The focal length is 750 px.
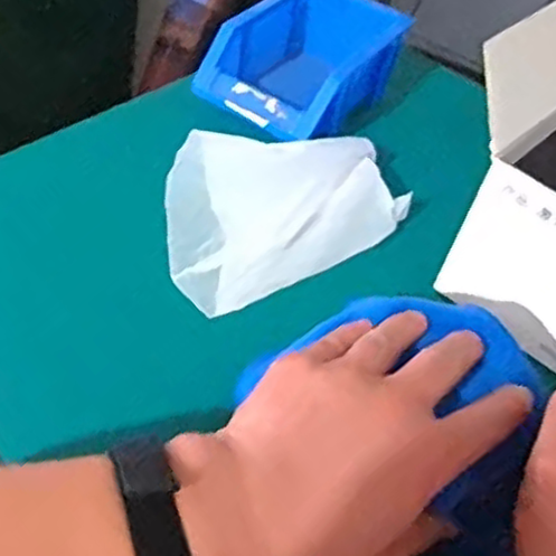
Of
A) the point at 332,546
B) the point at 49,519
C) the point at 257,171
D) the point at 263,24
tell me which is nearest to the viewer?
the point at 49,519

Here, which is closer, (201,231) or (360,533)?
(360,533)

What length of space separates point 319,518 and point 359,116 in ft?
1.546

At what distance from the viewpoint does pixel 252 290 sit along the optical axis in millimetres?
535

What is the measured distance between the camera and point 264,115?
62.5cm

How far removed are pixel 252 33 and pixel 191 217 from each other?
0.200 metres

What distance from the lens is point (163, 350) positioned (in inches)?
20.90

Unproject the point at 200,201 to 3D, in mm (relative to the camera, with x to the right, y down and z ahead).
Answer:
(-61, -59, 577)

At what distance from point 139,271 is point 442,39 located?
2.123 ft

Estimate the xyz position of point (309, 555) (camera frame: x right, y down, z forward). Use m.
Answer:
(0.011, 0.115, 0.331)

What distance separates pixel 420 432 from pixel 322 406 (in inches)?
1.86

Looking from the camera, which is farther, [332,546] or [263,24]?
[263,24]

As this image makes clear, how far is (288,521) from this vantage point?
1.067ft

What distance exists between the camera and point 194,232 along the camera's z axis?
22.34 inches

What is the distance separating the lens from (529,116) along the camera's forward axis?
20.25 inches

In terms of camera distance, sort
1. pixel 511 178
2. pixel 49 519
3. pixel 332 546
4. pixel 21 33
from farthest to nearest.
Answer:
pixel 21 33 > pixel 511 178 > pixel 332 546 > pixel 49 519

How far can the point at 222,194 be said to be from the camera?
0.553 meters

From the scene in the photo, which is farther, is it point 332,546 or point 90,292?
point 90,292

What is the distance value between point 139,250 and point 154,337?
68 mm

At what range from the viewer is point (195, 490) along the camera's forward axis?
307 millimetres

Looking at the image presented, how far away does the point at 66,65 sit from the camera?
1.216 meters

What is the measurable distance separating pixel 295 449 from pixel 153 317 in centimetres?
22.5

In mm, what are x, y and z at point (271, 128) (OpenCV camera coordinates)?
(-7, -125, 622)
